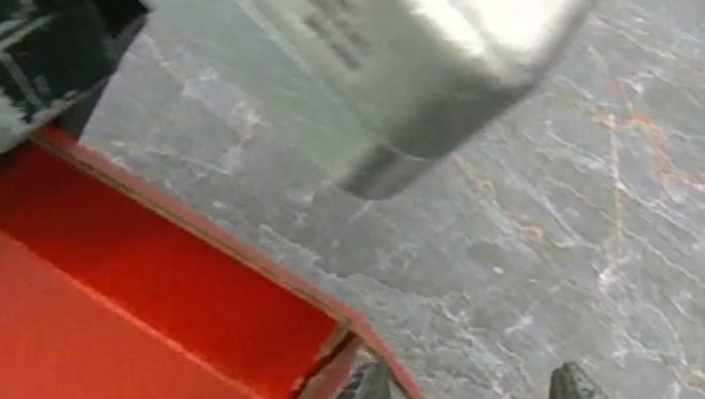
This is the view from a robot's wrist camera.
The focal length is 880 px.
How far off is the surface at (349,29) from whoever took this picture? 7.3 cm
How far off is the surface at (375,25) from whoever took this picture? 7.1 cm
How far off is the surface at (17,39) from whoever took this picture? 10.3 cm
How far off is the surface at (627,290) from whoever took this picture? 29.0 cm
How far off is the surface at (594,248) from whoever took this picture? 29.9 cm
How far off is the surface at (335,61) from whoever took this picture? 7.6 cm
